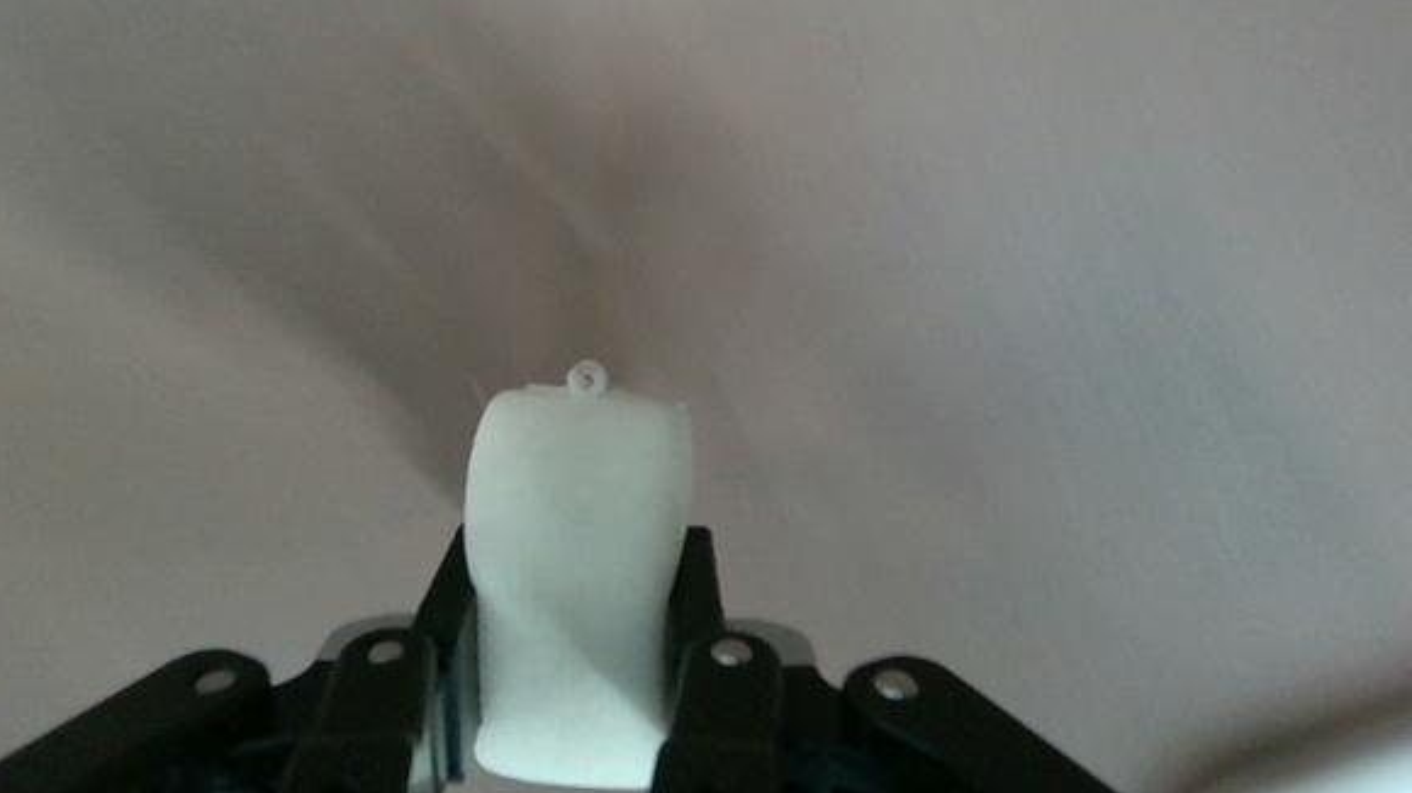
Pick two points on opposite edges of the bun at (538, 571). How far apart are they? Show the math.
Actual size ≈ 3.0 cm
Edge pixels: (468, 565), (669, 583)
Size in the image = √((669 - 468)² + (583 - 565)²) = 202 px
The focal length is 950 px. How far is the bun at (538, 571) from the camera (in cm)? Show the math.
Distance = focal length · actual size / size in the image = 950 · 3.0 / 202 = 14.1 cm
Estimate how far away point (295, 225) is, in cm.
17.9
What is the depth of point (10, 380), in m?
0.20
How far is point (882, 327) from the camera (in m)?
0.18
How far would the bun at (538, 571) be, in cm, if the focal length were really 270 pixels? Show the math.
Distance = focal length · actual size / size in the image = 270 · 3.0 / 202 = 4.0 cm
